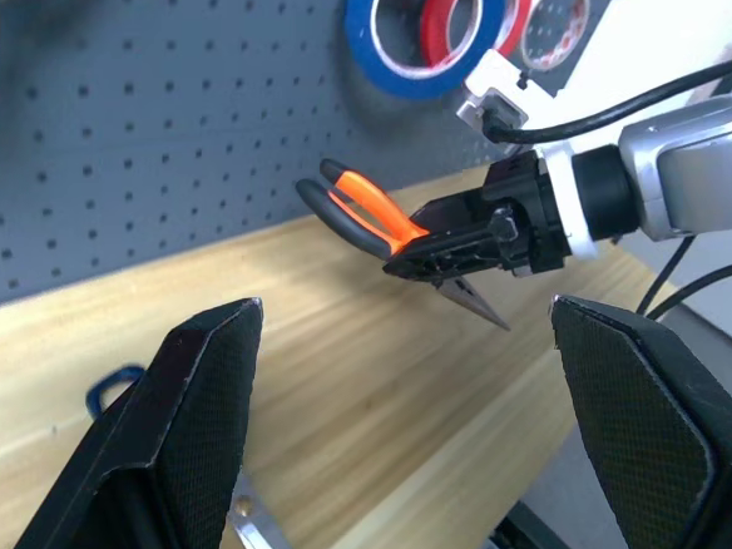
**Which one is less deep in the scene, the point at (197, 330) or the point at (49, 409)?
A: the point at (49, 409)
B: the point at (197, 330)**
B

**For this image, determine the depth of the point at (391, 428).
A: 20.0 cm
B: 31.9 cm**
B

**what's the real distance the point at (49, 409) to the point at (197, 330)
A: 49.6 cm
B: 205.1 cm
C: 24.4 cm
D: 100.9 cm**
C

